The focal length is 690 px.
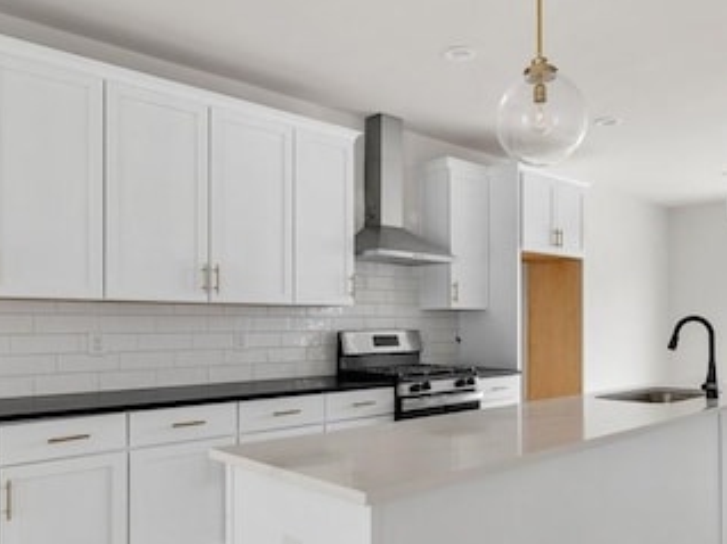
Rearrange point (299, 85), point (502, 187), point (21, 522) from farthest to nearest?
point (502, 187), point (299, 85), point (21, 522)

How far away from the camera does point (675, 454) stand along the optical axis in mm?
2438

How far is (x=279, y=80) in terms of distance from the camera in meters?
4.18

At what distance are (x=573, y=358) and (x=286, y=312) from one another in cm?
288

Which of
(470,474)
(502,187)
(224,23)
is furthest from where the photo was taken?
(502,187)

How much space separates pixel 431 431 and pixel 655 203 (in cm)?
668

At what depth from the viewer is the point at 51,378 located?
3510 mm

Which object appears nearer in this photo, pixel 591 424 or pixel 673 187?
pixel 591 424

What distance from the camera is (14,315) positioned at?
3421 millimetres

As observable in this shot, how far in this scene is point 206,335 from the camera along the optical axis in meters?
4.07

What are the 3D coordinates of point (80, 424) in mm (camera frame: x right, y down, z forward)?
(-1190, 659, 3022)

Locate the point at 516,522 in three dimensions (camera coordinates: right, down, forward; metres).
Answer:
(0.42, 0.69, 1.81)

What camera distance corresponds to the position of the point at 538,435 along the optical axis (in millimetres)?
2024

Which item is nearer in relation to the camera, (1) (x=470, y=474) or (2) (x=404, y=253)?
(1) (x=470, y=474)

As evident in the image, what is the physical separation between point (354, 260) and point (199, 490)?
1915 mm

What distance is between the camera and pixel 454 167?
5.13 meters

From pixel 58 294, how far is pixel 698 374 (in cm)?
690

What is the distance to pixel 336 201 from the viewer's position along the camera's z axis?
4.36 m

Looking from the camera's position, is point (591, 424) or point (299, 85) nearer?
point (591, 424)

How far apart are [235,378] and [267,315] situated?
1.45ft

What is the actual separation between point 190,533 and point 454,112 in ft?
10.1

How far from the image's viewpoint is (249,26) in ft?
11.3

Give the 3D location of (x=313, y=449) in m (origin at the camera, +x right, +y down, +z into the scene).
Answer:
(-0.13, 0.49, 1.89)
